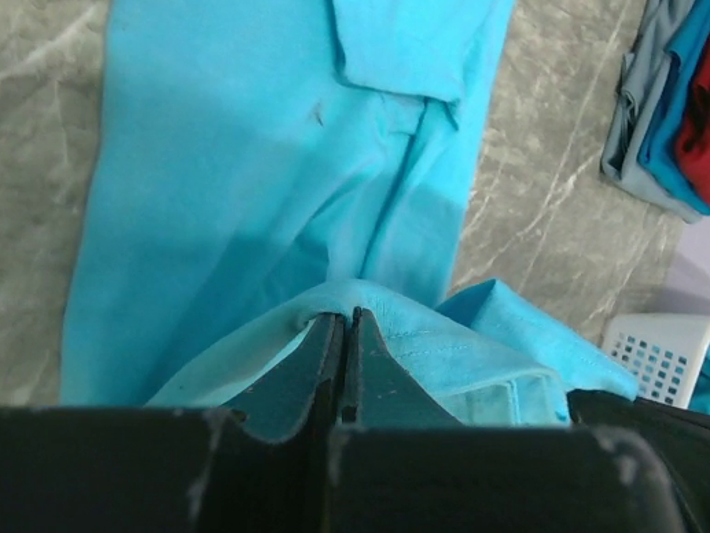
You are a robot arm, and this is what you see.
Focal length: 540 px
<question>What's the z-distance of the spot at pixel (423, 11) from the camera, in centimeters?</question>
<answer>25.3 cm or so.</answer>
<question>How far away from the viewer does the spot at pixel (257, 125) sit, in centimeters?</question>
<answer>Looks like 22.0 cm.</answer>
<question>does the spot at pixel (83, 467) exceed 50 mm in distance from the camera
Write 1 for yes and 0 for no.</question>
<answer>0</answer>
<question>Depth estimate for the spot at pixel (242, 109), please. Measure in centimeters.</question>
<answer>21.3 cm, roughly.</answer>
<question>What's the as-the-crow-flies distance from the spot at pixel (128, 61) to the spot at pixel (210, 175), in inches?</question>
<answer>Approximately 2.0 in.</answer>
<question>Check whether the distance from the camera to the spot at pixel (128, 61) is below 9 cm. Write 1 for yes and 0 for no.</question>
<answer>0</answer>
